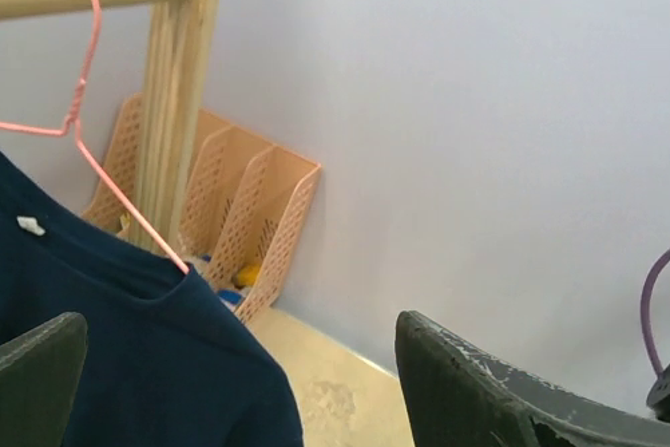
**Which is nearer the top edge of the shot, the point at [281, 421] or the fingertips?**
the fingertips

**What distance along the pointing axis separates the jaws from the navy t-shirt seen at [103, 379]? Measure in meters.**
0.119 m

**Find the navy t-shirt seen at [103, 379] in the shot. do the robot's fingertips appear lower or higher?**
higher

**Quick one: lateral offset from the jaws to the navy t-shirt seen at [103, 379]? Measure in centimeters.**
left by 12.6 cm

